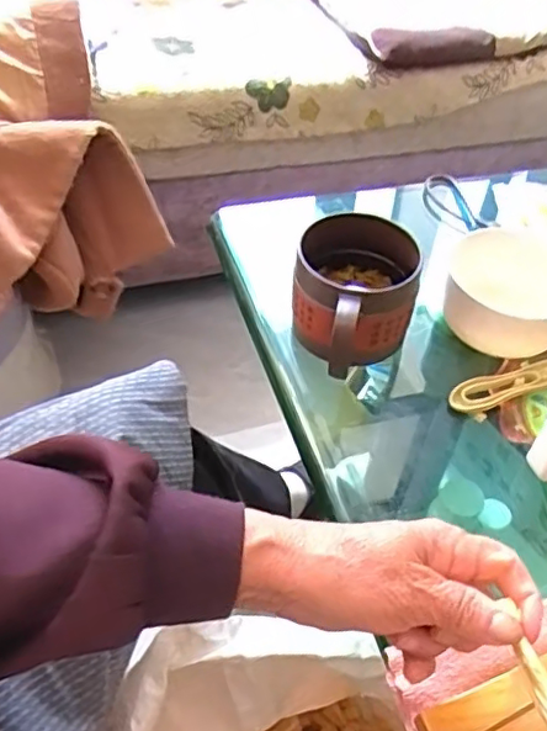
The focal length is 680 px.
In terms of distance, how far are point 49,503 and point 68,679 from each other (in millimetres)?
201

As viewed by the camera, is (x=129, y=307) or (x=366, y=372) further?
(x=129, y=307)

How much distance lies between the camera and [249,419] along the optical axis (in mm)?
1089

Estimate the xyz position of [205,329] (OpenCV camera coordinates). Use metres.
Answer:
(-0.116, -0.059, 1.212)

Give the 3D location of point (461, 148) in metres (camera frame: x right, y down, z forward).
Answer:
(0.309, -0.351, 1.142)

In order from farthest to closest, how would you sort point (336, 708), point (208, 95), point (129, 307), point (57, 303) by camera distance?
point (129, 307) → point (208, 95) → point (57, 303) → point (336, 708)

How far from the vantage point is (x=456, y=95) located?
3.471ft

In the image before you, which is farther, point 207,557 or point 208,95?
point 208,95

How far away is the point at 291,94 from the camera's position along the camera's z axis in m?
1.009

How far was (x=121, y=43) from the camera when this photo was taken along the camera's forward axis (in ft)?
3.332

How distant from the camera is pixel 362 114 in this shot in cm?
105.3

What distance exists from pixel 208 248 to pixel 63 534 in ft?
2.945

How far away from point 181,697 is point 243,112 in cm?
76.2

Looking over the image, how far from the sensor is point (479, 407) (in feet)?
1.682

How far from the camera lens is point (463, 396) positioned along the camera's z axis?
51.8 cm

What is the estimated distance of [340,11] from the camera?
1.146 metres

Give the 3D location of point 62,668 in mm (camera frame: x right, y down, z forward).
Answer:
(-137, 196, 437)

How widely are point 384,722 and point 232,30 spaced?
97.9 cm

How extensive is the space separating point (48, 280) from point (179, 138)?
301 millimetres

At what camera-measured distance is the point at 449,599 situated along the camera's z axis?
0.301m

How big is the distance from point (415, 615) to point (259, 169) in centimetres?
87.2

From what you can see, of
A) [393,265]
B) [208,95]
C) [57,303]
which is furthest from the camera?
[208,95]

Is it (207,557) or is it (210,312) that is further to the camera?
(210,312)
